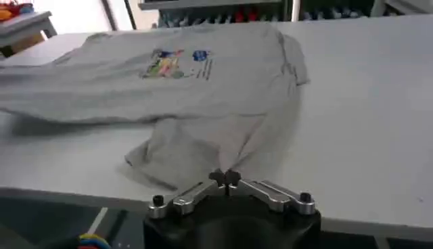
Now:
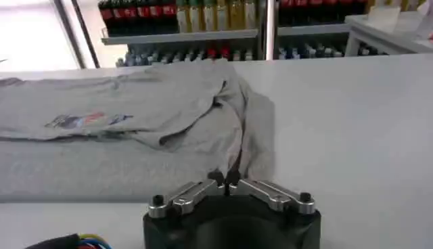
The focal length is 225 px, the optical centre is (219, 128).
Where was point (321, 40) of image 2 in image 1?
[347, 4]
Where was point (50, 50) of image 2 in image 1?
[85, 16]
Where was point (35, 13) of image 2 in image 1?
out of view
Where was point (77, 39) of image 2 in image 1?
[110, 6]
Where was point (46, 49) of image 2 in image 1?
[81, 14]
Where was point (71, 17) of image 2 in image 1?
out of view
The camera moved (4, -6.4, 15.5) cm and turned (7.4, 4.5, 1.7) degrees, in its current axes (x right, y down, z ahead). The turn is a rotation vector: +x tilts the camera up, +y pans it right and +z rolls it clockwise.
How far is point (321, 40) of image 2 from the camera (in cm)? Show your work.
In image 1: (347, 4)
Lens distortion: small
Corrected for the turn = (347, 4) rotated by (-7.4, -4.5, -1.7) degrees = (315, 40)
Parallax in x = 315 − 321 = -6 px, too small to triangulate
Depth by eye ≈ 120.8 cm
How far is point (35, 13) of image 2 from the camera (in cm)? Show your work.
In image 1: out of view, so can't triangulate
Depth by eye ≈ 191.3 cm
